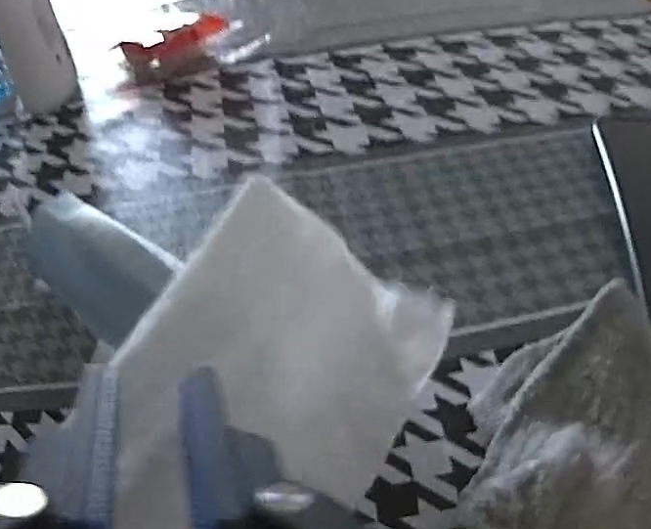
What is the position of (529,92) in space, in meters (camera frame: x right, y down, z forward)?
(0.119, -0.092, 0.316)

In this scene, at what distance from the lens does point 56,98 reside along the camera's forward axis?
35.1 centimetres

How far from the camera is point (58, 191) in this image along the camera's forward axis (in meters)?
0.289

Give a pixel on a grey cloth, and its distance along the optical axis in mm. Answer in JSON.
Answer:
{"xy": [586, 445], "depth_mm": 143}

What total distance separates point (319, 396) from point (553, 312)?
0.354 feet

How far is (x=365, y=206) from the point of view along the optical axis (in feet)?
0.849

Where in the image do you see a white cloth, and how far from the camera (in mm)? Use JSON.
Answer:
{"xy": [274, 328], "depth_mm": 148}

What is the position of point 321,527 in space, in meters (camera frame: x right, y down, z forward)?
(0.001, 0.036, 0.077)

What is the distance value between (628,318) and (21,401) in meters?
0.205

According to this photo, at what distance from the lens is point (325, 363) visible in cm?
14.8

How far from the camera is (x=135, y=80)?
0.374 metres

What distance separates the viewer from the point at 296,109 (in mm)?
322

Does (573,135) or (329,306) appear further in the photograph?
(573,135)

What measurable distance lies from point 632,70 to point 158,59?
30.3cm

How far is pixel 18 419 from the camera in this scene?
18.9 centimetres

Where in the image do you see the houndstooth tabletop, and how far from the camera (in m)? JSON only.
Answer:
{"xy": [440, 112], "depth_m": 0.307}

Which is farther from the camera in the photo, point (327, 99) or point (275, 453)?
point (327, 99)

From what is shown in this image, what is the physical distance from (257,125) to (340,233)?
0.099 m

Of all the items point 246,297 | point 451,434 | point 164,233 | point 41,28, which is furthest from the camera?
point 41,28

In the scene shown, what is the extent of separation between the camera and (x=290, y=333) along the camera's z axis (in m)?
0.149
